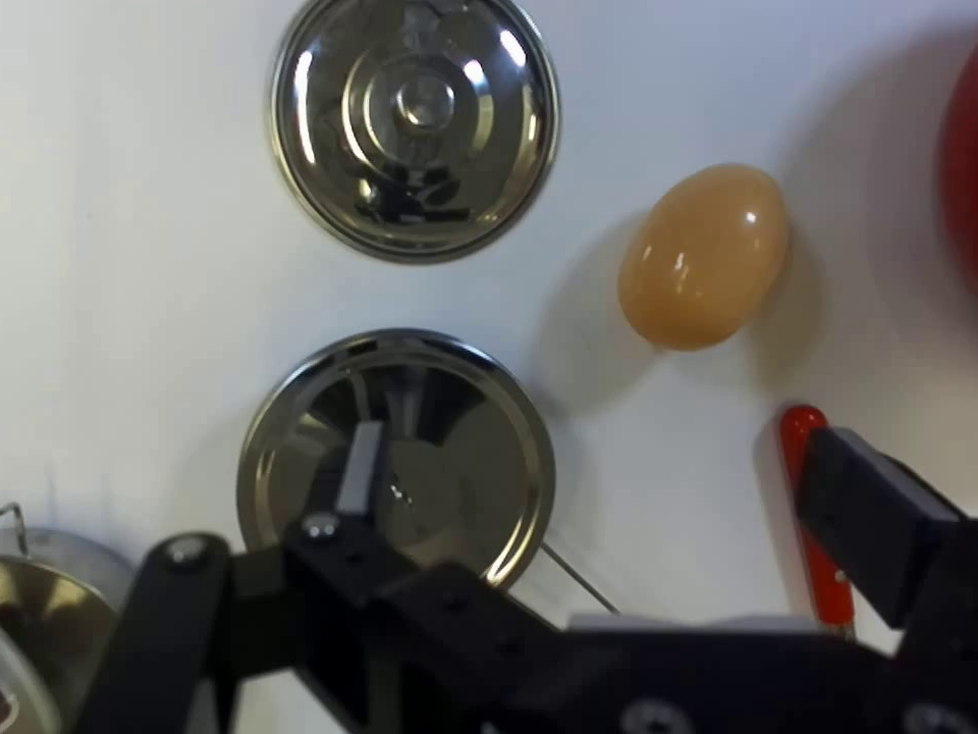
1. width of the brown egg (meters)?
That'd be about 0.044 metres.
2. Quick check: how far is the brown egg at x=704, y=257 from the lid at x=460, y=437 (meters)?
That's roughly 0.092 metres.
